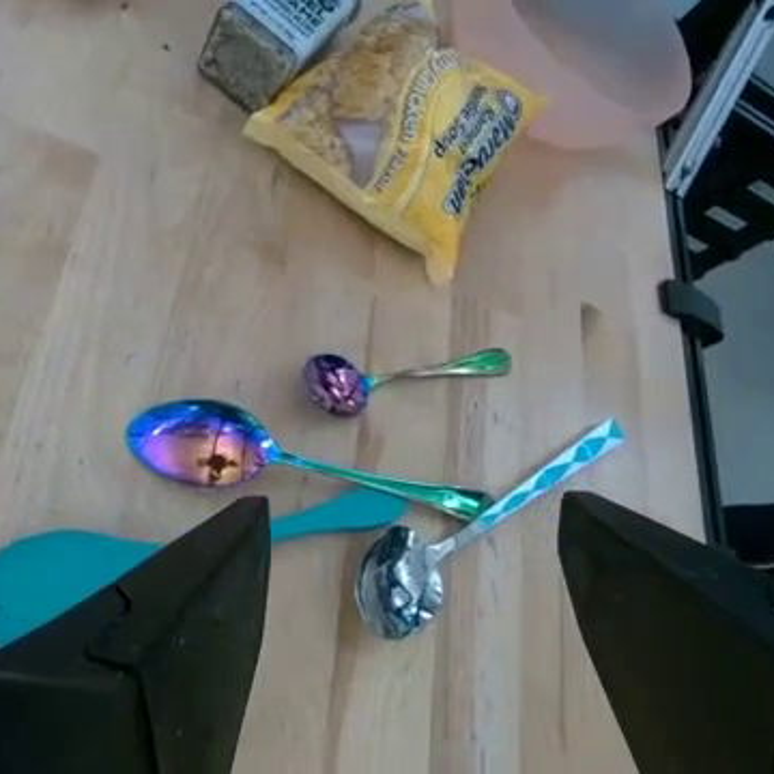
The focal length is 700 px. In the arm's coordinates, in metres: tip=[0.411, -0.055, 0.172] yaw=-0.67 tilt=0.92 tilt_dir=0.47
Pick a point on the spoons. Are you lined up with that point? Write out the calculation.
Spoons: at (205, 443)
Where the gripper would land if lowered vertically: (142, 640)
Gap right in the image ≈ 0.011 m
Gap up in the image ≈ 0.071 m
Image right, in the arm's axes = (cos(yaw), sin(yaw)) = (cos(-0.67), sin(-0.67)) = (0.784, -0.621)
Image up, in the arm's axes = (-sin(yaw), cos(yaw)) = (0.621, 0.784)
Move = gap right · image right + gap up · image up = 0.011 · (0.784, -0.621) + 0.071 · (0.621, 0.784) = (0.053, 0.049) m
Target = tip + move = (0.411, -0.055) + (0.053, 0.049) = (0.464, -0.006) m
Length of the move = √(0.053² + 0.049²) = 0.072 m
Lined up (within 0.02 m)? 0.072 ≥ 0.02, so no
